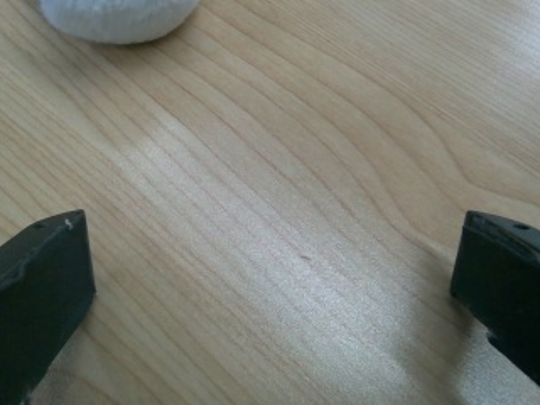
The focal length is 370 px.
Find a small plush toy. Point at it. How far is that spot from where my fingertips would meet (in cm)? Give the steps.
Where the fingertips would meet: at (268, 223), depth ~ 11.2 cm
Small plush toy: at (107, 21), depth ~ 11.5 cm
Forward = object depth - fingertip depth = 11.5 - 11.2 = 0.3 cm
Right of the fingertips ~ -5.0 cm
Down from the fingertips ~ -6.4 cm
Distance = sqrt(forward**2 + right**2 + down**2) = sqrt(0.3**2 + (-5.0)**2 + (-6.4)**2) = 8.1 cm
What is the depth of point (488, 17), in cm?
14.5
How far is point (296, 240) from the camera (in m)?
0.106
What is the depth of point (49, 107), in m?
0.127
